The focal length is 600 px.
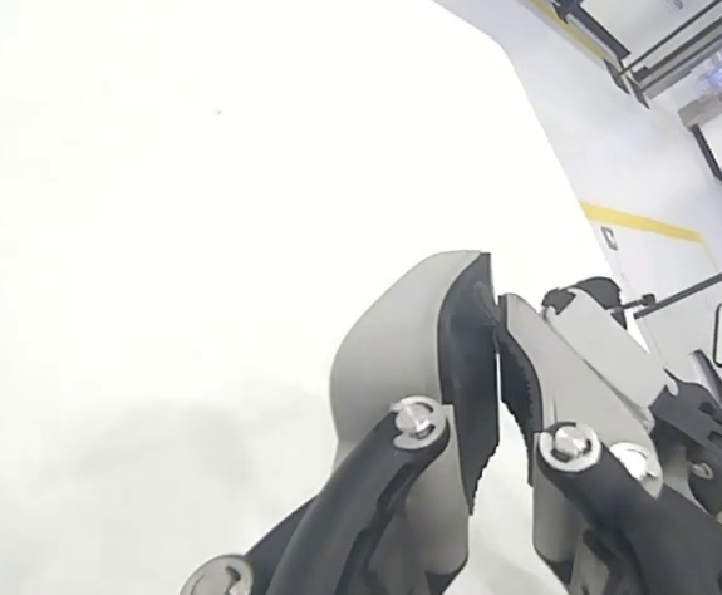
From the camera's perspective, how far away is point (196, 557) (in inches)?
8.62

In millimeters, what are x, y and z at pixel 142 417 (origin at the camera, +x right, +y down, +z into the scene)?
(-77, 44, 231)

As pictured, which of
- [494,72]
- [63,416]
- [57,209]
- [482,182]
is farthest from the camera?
[494,72]

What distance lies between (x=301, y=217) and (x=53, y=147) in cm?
11.4

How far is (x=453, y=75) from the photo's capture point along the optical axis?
525 mm

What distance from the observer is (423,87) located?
479 millimetres

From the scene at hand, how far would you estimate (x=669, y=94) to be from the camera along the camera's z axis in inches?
149.11

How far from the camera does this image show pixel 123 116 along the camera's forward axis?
0.927 feet

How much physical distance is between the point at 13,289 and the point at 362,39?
315 millimetres

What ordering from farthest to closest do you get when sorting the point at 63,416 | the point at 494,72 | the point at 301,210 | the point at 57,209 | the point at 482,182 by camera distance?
the point at 494,72 > the point at 482,182 > the point at 301,210 > the point at 57,209 > the point at 63,416

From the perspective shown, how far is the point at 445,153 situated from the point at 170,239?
0.853 ft

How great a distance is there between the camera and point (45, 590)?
19.1 centimetres

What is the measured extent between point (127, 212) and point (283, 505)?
137 mm

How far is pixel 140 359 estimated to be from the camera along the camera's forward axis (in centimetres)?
24.0

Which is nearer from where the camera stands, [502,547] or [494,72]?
[502,547]

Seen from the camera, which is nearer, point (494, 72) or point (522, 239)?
point (522, 239)

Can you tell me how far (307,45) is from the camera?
39.4 centimetres

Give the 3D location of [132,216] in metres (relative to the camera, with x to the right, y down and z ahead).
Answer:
(-0.092, -0.034, 0.264)

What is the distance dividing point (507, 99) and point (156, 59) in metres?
0.397

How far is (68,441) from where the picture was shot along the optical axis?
8.40 inches

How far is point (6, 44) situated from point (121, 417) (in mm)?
158

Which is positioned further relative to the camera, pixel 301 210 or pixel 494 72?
pixel 494 72

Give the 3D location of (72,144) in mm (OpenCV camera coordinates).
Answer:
(-113, -62, 261)
